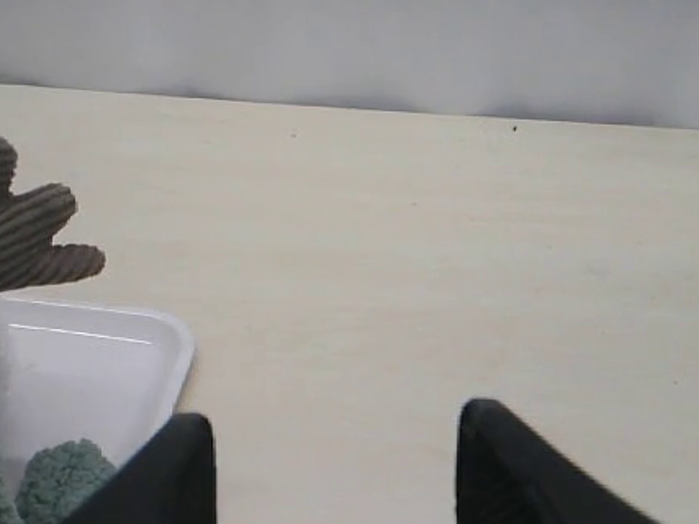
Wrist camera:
Prompt: Give the 3D distance separating the spot at (198, 249) and the spot at (211, 289). Measure in m.
Response: 0.043 meters.

Prompt: Report the point-to-point distance between the spot at (33, 107) and the spot at (27, 385). Measure in m.
Response: 0.344 meters.

Prompt: Find the depth of the spot at (198, 249). Measure in m.
Response: 0.513 meters.

